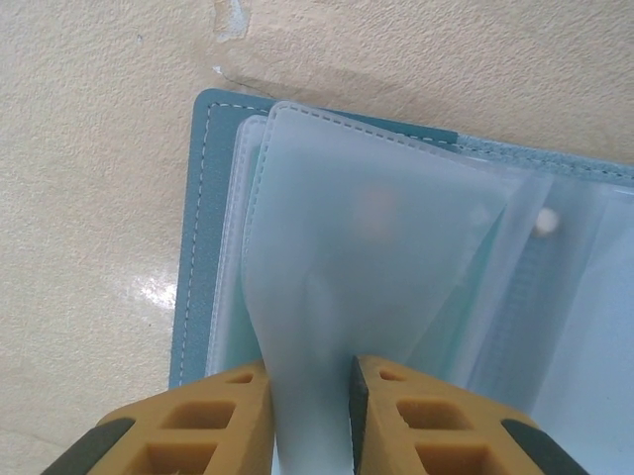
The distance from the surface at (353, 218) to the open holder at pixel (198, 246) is 40 mm.
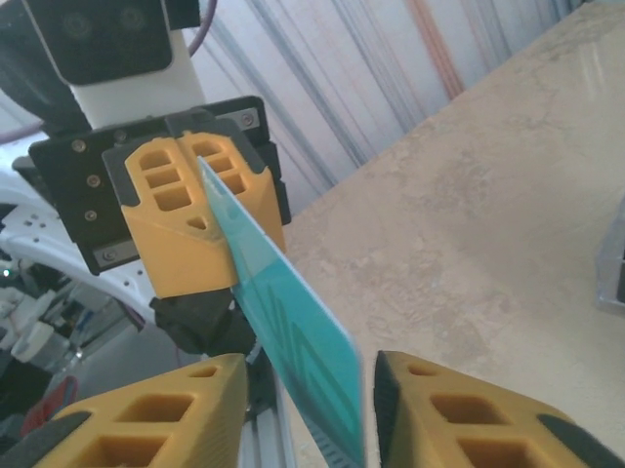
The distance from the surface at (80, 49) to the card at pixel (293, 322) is 133 mm.
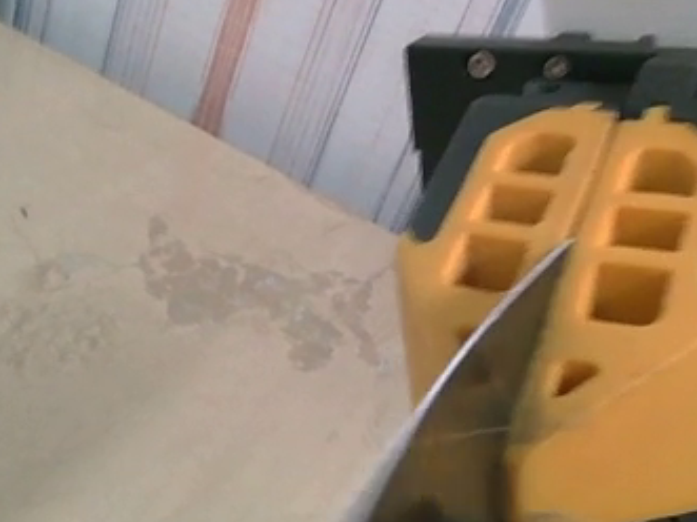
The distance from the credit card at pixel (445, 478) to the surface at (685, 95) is 78 mm.
